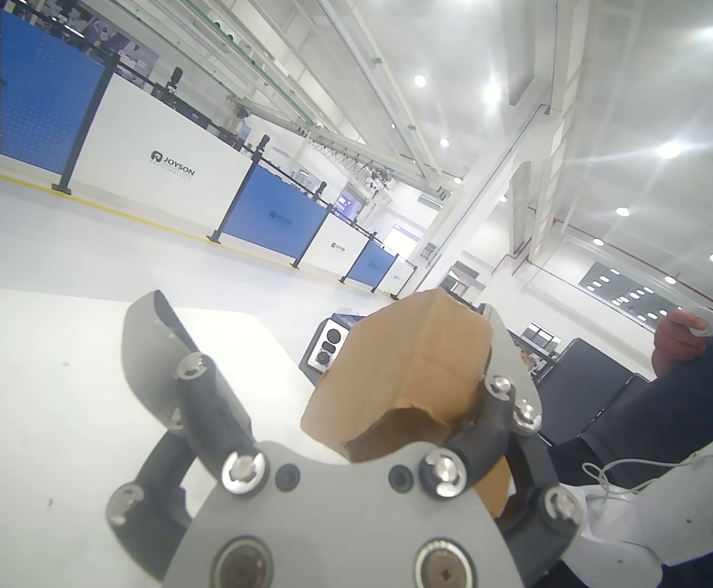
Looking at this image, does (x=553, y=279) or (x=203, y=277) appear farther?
(x=553, y=279)

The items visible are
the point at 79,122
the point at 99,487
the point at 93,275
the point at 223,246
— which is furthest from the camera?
the point at 223,246

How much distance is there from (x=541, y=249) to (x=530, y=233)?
53.9 centimetres

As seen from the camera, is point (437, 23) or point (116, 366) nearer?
point (116, 366)

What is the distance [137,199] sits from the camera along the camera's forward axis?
263.6 cm

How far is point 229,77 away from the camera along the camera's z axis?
199.69 inches

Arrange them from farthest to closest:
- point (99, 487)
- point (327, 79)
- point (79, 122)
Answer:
point (327, 79) → point (79, 122) → point (99, 487)

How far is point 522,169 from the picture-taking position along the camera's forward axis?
19.744ft

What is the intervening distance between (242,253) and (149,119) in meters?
1.70

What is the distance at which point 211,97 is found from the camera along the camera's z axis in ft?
16.51

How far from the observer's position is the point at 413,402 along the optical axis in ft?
0.28

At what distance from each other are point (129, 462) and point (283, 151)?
22.805 ft

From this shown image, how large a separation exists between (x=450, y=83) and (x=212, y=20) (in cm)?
443.1

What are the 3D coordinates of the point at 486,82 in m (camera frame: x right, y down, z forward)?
(2.645, -3.998, 4.800)

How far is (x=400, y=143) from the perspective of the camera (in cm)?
647.9

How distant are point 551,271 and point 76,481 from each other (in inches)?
346.90

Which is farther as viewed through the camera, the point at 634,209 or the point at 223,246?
the point at 634,209

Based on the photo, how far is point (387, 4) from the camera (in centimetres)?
380.0

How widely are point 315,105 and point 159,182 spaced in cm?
476.3

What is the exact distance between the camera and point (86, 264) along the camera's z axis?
5.427 feet

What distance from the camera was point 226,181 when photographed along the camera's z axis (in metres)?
3.05

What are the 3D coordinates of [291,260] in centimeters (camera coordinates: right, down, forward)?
(-89.1, -54.9, 436.1)

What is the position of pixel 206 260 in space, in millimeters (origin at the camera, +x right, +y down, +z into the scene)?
(-1464, -351, 2760)
